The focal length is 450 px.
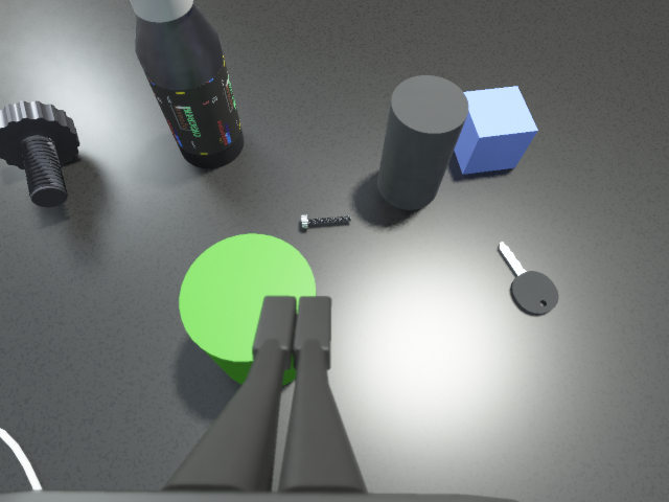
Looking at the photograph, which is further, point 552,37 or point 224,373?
point 552,37

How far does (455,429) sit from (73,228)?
0.264 meters

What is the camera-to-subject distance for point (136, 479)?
22.9cm

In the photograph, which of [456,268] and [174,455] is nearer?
[174,455]

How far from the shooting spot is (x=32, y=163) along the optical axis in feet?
0.903

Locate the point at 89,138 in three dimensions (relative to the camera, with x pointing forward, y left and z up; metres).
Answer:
(0.325, 0.178, 0.081)

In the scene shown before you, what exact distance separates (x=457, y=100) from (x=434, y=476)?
0.652ft

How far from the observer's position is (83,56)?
0.362 metres

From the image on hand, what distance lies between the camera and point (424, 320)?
0.268 m

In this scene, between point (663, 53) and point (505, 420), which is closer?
point (505, 420)

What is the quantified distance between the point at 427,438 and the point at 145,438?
5.86 inches

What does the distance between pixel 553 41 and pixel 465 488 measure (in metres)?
0.353

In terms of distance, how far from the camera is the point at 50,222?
0.965ft

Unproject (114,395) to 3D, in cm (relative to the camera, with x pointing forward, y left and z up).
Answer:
(24.6, 12.1, -7.9)

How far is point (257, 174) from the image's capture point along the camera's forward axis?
1.028 feet

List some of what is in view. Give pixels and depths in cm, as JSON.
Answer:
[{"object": "cylinder", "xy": [237, 296], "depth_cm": 19.9}, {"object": "bolt", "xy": [322, 220], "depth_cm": 29.1}, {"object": "bottle", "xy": [189, 80], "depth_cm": 24.5}, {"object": "key", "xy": [530, 287], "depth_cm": 27.5}, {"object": "cube", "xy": [494, 131], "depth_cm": 28.3}]

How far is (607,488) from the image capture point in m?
0.230

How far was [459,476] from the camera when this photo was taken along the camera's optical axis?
231 millimetres
